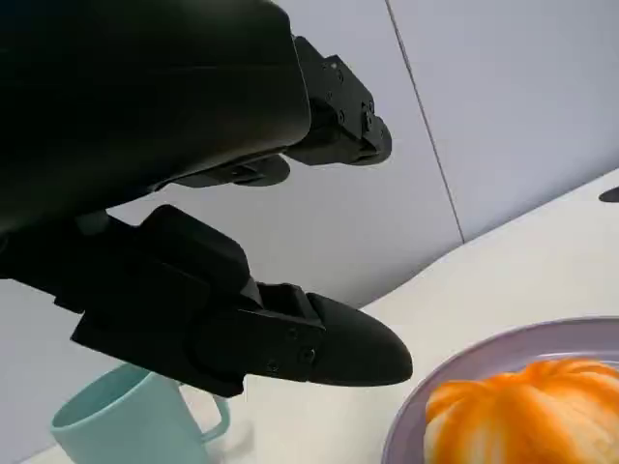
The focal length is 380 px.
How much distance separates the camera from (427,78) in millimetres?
453

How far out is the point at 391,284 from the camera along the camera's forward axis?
492 millimetres

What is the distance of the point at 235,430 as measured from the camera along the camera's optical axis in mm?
334

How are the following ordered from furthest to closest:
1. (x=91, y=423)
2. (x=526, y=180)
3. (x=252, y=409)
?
(x=526, y=180) > (x=252, y=409) > (x=91, y=423)

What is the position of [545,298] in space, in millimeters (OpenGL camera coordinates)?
(204, -58, -335)

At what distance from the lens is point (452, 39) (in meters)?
0.450

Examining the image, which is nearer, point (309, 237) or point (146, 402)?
point (146, 402)

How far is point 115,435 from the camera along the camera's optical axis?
23.2 cm

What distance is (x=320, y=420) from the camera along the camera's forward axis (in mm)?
300

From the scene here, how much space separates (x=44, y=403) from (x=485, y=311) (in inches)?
19.94

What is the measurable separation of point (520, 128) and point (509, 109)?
0.031 metres

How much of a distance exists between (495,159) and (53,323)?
0.578 m

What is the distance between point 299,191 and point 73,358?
33.2 centimetres

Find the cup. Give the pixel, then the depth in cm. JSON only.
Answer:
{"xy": [136, 420], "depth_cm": 24.2}

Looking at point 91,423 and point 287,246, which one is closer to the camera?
point 91,423

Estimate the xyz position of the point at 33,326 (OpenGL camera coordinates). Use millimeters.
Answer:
(-322, -107, -430)

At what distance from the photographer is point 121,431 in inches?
9.21

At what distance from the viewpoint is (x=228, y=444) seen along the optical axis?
0.320 meters
